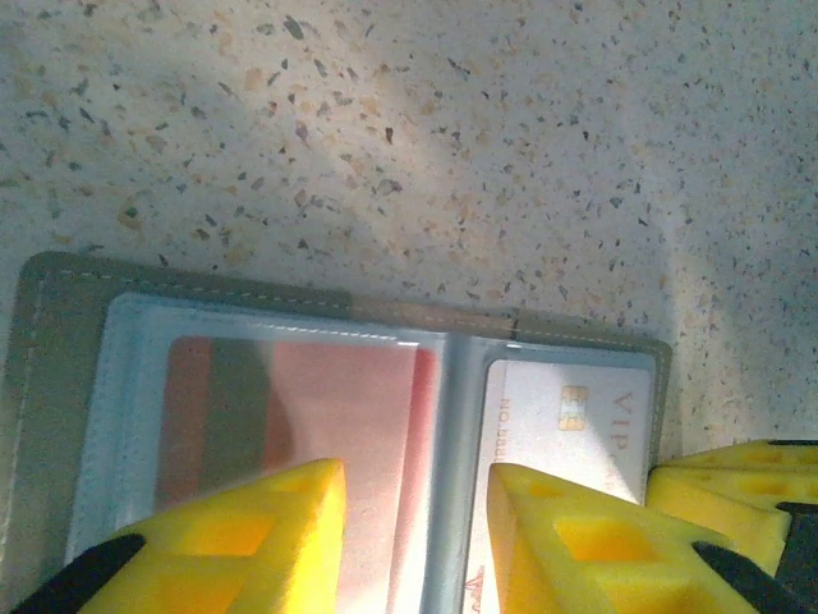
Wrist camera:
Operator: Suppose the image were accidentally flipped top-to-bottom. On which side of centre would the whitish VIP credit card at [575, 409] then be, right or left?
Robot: right
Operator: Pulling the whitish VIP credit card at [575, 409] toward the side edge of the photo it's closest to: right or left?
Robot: right
